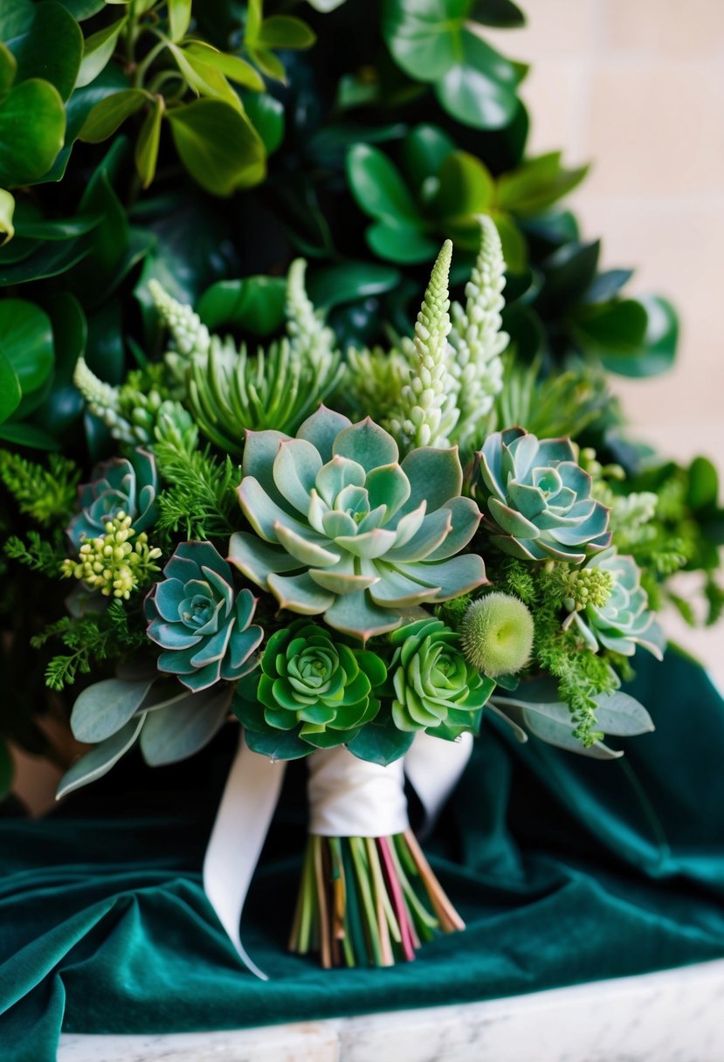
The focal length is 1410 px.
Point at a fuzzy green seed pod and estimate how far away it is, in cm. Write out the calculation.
Position in the image: (497, 634)
Edges: (496, 677), (497, 593)
Apparent size = sqrt((497 - 496)^2 + (677 - 593)^2) = 84 px
Physical size: about 3.8 cm
Depth = focal length * physical size / apparent size = 1410 * 3.8 / 84 = 63.8 cm
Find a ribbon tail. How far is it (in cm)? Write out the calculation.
Position in the image: (240, 838)
Edges: (242, 732), (246, 968)
Apparent size = sqrt((246 - 242)^2 + (968 - 732)^2) = 236 px
Physical size: about 12.4 cm
Depth = focal length * physical size / apparent size = 1410 * 12.4 / 236 = 74.1 cm
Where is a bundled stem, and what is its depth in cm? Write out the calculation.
Position in the image: (368, 901)
Edges: (297, 904), (446, 898)
Apparent size = sqrt((446 - 297)^2 + (904 - 898)^2) = 149 px
Physical size: about 7.7 cm
Depth = focal length * physical size / apparent size = 1410 * 7.7 / 149 = 72.9 cm
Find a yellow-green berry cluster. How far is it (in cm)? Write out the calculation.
Position in the image: (114, 560)
Edges: (68, 578), (154, 546)
Apparent size = sqrt((154 - 68)^2 + (578 - 546)^2) = 92 px
Physical size: about 4.2 cm
Depth = focal length * physical size / apparent size = 1410 * 4.2 / 92 = 64.4 cm
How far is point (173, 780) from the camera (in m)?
0.875
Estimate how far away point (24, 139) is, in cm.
64.9
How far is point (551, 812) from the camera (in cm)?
85.4
